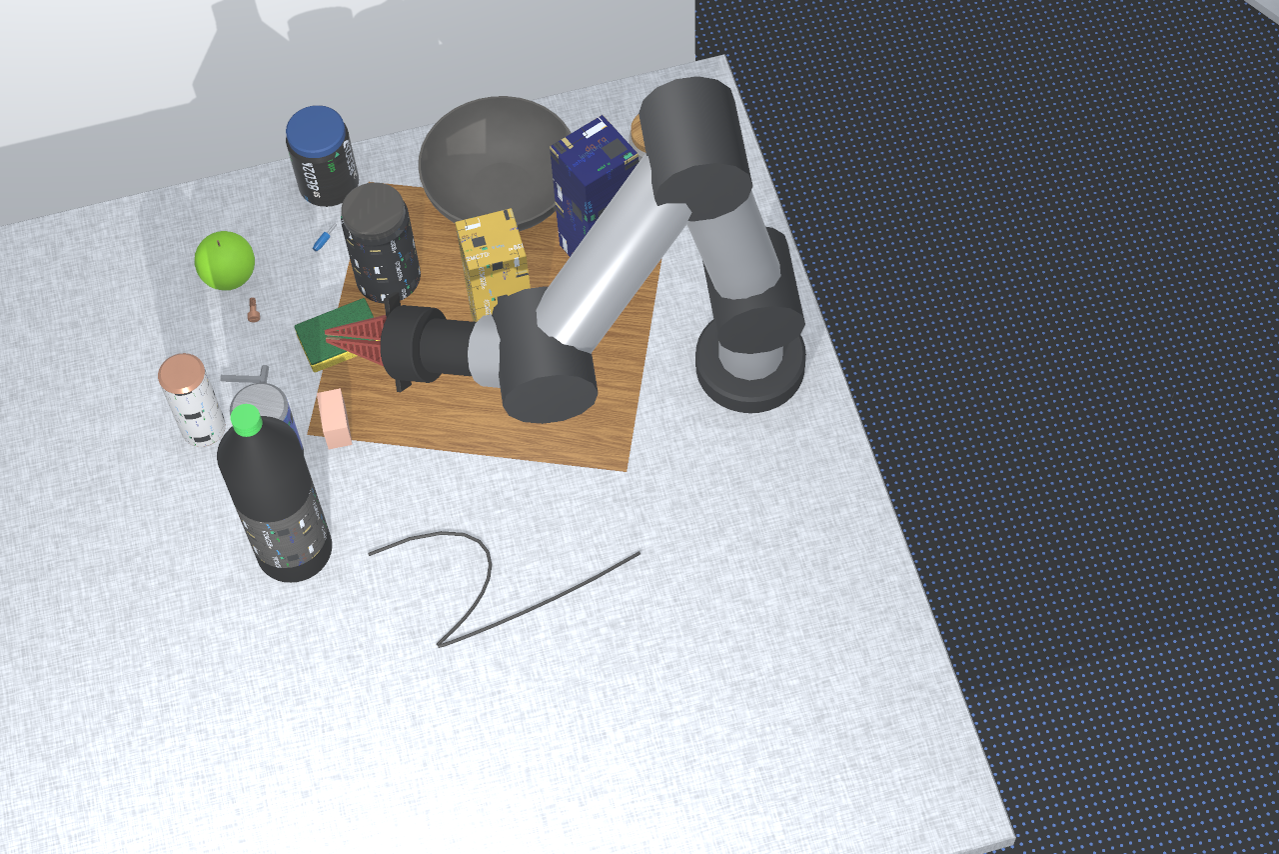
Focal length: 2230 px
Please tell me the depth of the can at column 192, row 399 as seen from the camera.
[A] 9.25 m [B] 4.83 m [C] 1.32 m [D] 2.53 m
D

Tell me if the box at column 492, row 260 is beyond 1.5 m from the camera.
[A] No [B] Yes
B

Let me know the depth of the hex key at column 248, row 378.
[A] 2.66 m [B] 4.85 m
A

